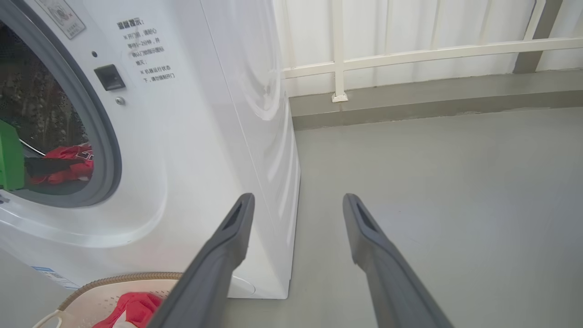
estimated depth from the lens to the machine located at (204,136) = 8.0 inches
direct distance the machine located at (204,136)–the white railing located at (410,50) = 37.5 inches
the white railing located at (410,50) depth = 33.9 inches
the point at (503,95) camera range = 31.7 inches
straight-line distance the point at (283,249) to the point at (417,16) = 36.5 inches
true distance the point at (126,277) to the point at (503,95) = 49.5 inches
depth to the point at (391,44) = 33.6 inches
